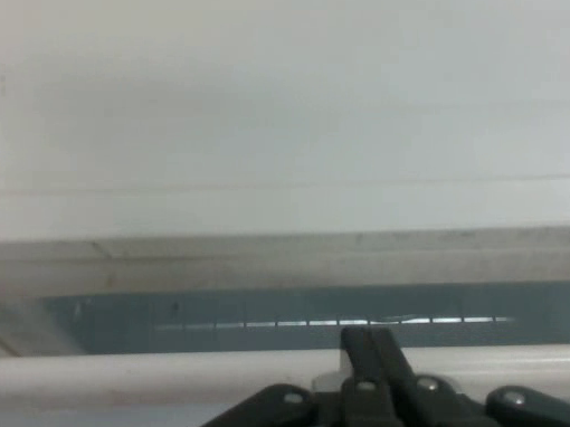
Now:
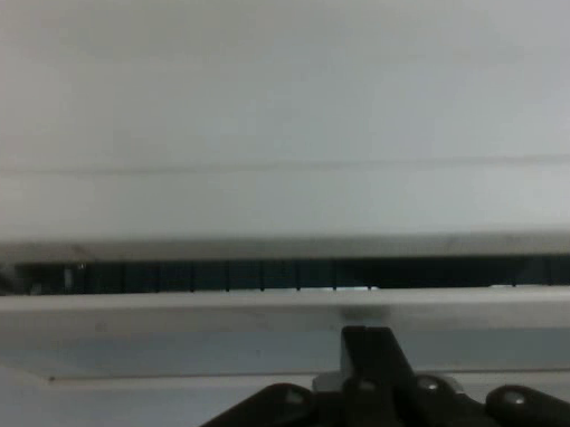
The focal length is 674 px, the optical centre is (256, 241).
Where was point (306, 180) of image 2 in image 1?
[256, 198]
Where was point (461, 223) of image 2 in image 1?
[362, 226]
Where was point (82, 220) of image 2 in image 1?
[98, 226]
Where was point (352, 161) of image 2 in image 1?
[288, 185]
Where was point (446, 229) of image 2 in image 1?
[352, 230]
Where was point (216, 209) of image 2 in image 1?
[192, 218]
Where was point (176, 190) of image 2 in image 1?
[164, 205]
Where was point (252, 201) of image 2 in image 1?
[217, 213]
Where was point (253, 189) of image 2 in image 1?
[218, 204]
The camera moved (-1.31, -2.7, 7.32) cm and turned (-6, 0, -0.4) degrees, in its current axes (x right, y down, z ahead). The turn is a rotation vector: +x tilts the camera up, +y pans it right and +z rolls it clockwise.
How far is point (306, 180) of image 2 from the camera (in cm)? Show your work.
Same point in image 1: (256, 198)
Lens distortion: small
Corrected for the turn = (256, 198) rotated by (6, 0, 0.4) degrees = (257, 126)
Disparity in y = 126 - 180 = -54 px
Pixels from centre = 126 - 241 = -115 px
Depth = (focal length * move down - pixels from centre * move ahead) / disparity = (674 * (-2.7) - (-115) * 7.32) / (-54) = (-1819.8 - (-841.8)) / (-54) = -978 / (-54) = 18.1 cm
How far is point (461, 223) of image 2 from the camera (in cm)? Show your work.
Same point in image 1: (362, 226)
Lens distortion: small
Corrected for the turn = (362, 226) rotated by (6, 0, 0.4) degrees = (363, 156)
Disparity in x = 363 - 461 = -98 px
Pixels from centre = 363 - 256 = 107 px
Depth = (focal length * move right - pixels from centre * move ahead) / disparity = (674 * (-1.31) - 107 * 7.32) / (-98) = (-882.94 - 783.24) / (-98) = -1666.18 / (-98) = 17.0 cm
